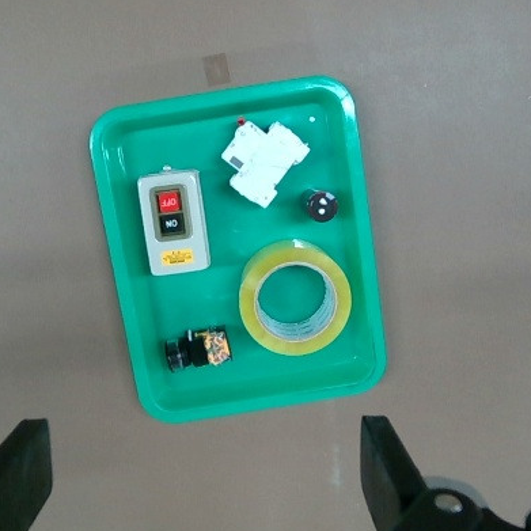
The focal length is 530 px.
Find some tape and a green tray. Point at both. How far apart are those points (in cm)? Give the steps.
Tape: pixel (295, 338), depth: about 53.2 cm
Green tray: pixel (179, 133), depth: about 54.0 cm
Offset across the image: about 23.9 cm
Depth offset = 54.0 - 53.2 = 0.8 cm
Distance = sqrt(offset across the image^2 + depth offset^2) = sqrt(23.9^2 + 0.8^2) = 23.9 cm
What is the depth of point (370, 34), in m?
0.534
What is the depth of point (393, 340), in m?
0.581
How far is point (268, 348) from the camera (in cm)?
52.7
